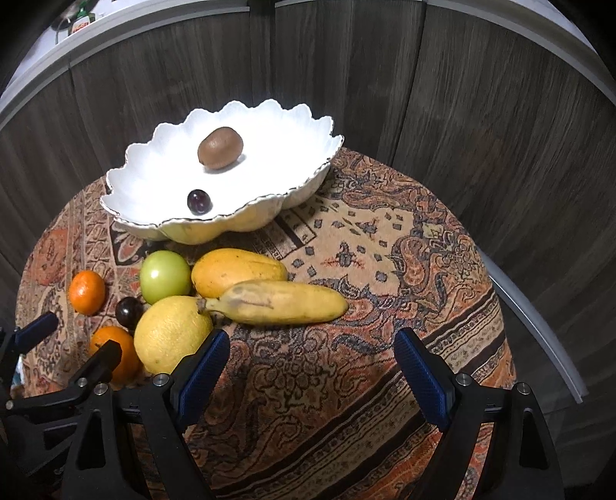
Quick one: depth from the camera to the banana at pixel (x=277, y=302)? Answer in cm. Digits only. 14.5
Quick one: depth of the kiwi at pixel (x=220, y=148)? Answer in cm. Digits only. 25.7
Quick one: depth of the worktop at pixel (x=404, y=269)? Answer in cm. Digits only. 20.7
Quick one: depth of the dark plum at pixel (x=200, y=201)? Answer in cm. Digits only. 22.4
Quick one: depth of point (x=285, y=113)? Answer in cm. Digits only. 29.7
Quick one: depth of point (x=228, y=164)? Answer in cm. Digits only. 29.2
